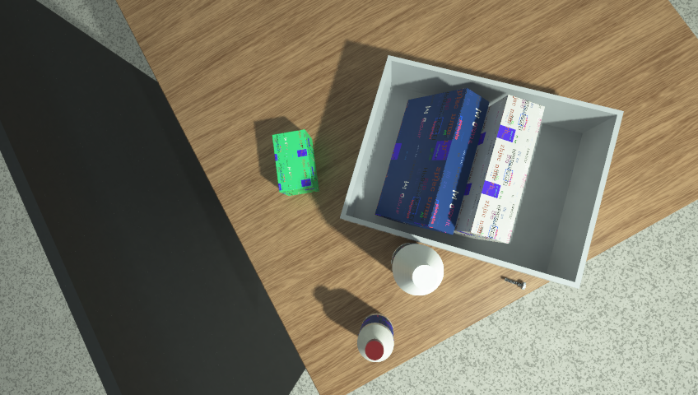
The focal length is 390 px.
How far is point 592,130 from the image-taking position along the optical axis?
724 mm

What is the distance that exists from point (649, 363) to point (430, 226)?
1.438 metres

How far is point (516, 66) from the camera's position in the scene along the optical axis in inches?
31.17

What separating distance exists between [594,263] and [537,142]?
40.61 inches

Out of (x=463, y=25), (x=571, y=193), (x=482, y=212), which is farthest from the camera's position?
(x=463, y=25)

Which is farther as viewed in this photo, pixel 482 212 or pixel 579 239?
pixel 579 239

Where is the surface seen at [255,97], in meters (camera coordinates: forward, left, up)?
(0.840, 0.199, 0.213)

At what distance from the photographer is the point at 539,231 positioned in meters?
0.752

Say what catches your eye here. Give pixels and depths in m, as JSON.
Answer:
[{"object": "bottle", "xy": [375, 337], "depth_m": 0.645}, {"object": "box", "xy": [433, 160], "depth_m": 0.656}]

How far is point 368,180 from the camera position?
2.609 feet

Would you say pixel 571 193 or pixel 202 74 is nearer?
pixel 571 193

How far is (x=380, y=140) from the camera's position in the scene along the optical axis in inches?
31.53

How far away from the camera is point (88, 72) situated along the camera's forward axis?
38.56 inches

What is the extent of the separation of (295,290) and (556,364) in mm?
1243

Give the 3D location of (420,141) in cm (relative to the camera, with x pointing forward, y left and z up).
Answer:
(70.0, -12.6, 10.0)

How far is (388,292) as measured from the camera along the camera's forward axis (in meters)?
0.772

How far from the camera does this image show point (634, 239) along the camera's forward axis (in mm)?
1529

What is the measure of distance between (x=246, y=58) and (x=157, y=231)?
0.432m
